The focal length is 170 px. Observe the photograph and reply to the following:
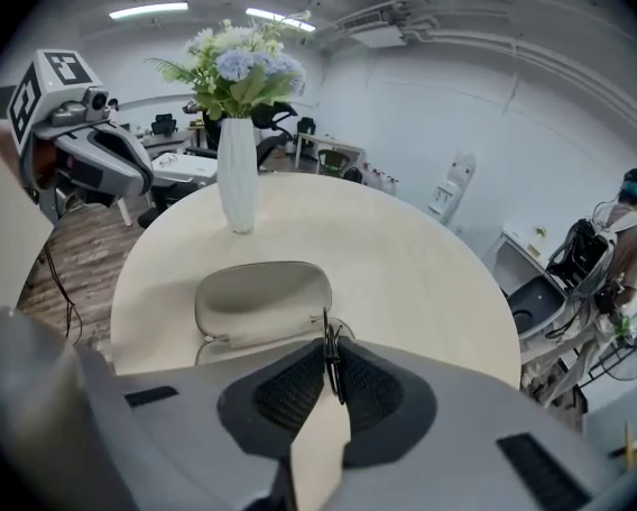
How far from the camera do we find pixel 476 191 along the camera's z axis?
5.092ft

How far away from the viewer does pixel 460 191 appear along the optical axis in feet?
5.446

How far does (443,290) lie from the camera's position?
0.307 meters

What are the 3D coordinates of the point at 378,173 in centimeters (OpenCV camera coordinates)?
(97.5, -136.2, 252.9)

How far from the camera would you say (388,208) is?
1.986ft

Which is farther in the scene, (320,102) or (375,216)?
(320,102)

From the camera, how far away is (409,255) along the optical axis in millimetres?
383

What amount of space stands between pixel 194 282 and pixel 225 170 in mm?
185

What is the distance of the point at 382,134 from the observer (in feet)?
8.030

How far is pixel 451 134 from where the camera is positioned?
1.589 m

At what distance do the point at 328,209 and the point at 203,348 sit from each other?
1.451 ft

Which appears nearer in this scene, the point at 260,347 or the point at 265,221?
the point at 260,347

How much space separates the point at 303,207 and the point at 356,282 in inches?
11.22

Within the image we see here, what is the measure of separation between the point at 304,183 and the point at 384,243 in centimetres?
41.2

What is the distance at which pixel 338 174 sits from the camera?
255.6 centimetres

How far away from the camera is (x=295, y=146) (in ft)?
13.167

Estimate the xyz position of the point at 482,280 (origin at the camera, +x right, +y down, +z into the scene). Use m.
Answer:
(0.478, 0.073, 0.364)

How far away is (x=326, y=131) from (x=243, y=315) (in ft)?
14.970

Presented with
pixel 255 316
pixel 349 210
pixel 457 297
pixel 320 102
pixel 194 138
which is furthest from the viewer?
pixel 320 102

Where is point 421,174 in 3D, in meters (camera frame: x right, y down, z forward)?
(1.511, -1.216, 2.118)

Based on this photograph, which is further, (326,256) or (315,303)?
(326,256)

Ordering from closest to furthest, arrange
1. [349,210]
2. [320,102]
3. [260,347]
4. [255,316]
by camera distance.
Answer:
1. [260,347]
2. [255,316]
3. [349,210]
4. [320,102]

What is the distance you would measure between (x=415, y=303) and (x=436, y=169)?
256.6cm
